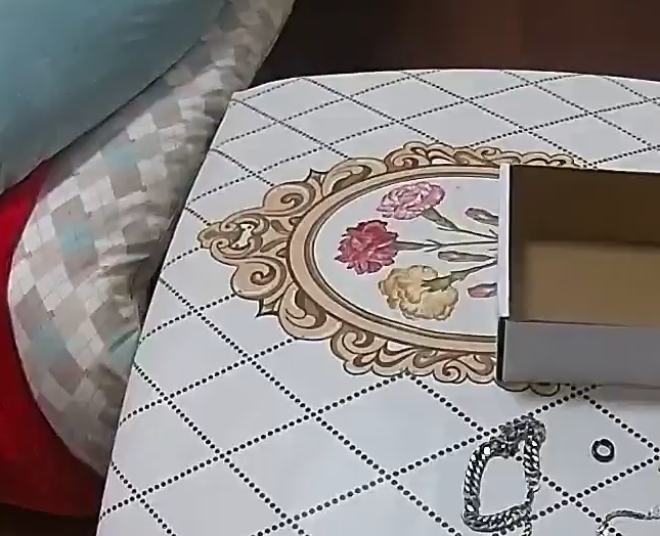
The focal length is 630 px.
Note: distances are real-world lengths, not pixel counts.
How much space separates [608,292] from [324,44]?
3.996 feet

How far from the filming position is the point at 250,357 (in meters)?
0.416

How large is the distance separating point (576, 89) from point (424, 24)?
1015mm

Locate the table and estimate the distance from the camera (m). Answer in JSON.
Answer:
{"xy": [307, 473], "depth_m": 0.358}

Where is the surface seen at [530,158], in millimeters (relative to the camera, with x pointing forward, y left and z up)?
(479, -153, 92)

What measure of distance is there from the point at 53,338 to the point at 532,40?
4.076ft

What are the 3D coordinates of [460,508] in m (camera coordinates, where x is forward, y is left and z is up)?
(0.324, -0.071, -0.133)

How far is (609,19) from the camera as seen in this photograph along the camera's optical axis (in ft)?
4.522

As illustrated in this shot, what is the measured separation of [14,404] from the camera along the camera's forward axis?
0.508 meters

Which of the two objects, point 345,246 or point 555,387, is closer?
point 555,387

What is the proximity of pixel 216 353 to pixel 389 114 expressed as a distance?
257 millimetres

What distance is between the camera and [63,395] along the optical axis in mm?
480

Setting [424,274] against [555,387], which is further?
[424,274]

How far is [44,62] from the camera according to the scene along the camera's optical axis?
497 millimetres

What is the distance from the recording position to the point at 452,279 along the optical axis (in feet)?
1.378

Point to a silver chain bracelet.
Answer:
(503, 473)

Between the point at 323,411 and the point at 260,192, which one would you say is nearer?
the point at 323,411

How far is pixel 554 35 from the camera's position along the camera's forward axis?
135.1 centimetres

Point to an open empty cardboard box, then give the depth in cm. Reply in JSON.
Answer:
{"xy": [638, 273], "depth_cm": 39.0}

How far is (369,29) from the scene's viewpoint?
1466mm
